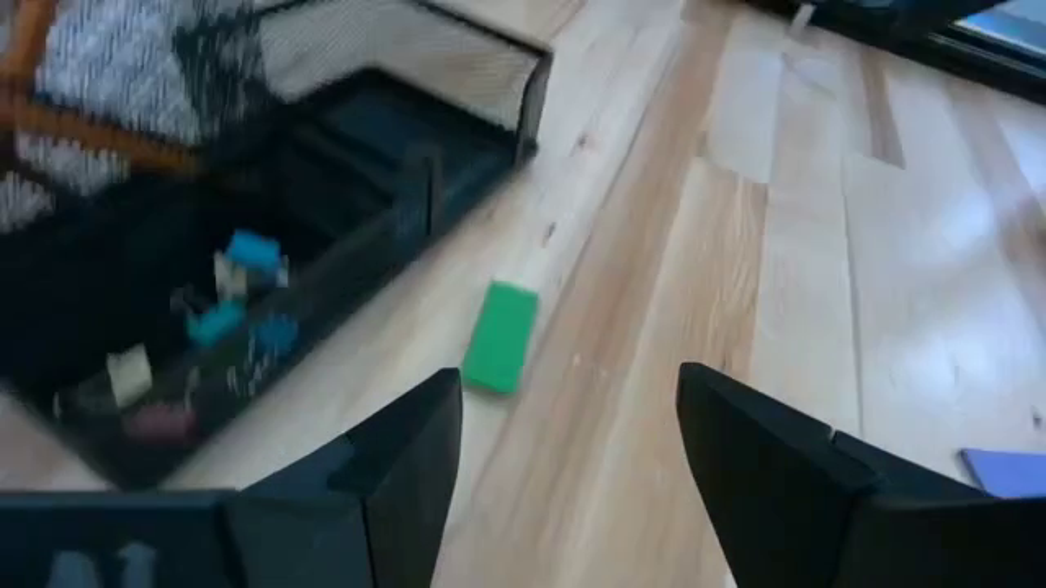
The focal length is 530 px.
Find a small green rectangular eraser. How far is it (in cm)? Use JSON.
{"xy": [497, 337], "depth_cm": 18.6}
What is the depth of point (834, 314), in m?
0.234
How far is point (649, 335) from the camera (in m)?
0.206
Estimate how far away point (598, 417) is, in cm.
17.8
